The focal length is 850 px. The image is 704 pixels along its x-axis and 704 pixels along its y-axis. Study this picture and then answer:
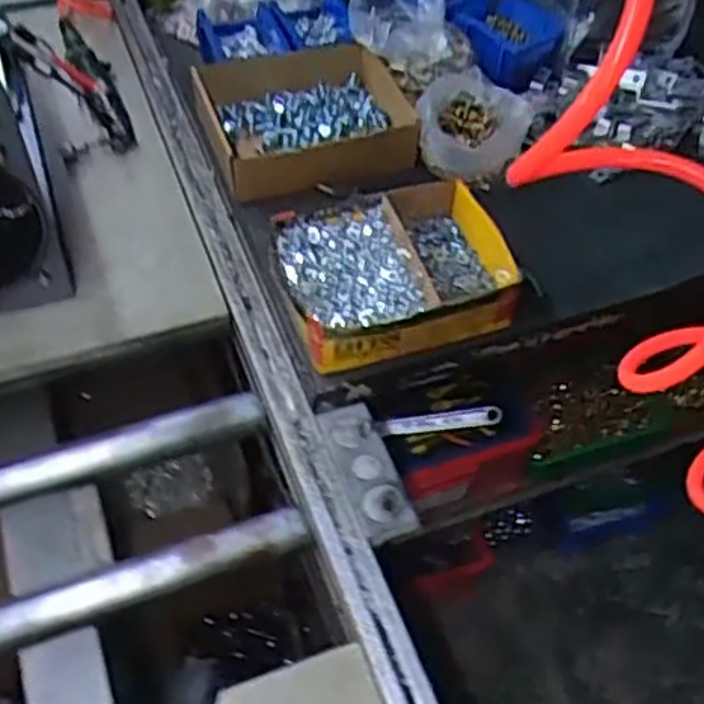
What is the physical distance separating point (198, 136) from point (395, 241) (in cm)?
35.6

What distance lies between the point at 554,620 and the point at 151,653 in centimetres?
69.1

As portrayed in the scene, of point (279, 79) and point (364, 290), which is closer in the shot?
point (364, 290)

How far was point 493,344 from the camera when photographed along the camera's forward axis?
0.94 metres

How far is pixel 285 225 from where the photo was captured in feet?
3.08

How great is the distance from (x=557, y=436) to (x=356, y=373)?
47.4 centimetres

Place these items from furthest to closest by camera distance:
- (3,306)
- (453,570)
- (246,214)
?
(453,570) → (246,214) → (3,306)

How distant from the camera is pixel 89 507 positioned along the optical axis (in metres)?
1.05

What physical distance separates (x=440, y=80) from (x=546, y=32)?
0.17 m

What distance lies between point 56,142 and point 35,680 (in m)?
0.65

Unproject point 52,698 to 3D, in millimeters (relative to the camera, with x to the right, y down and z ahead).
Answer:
(-321, 371, 915)

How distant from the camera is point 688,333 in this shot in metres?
0.42

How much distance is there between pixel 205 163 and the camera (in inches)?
44.12

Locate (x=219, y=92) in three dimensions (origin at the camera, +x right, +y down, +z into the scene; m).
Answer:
(-0.177, -0.346, 1.161)

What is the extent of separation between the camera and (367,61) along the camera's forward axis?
1136 mm

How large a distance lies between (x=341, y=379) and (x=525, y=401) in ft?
1.58

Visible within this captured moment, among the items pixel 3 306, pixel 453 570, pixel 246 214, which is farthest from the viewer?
pixel 453 570

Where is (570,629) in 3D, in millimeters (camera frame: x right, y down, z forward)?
(389, 494, 1485)

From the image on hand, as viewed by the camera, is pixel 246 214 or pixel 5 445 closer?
pixel 246 214

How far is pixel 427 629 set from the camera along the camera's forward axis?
55.56 inches

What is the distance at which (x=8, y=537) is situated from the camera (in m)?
1.06

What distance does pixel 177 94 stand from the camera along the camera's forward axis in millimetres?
1195

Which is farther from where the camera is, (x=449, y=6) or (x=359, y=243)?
(x=449, y=6)
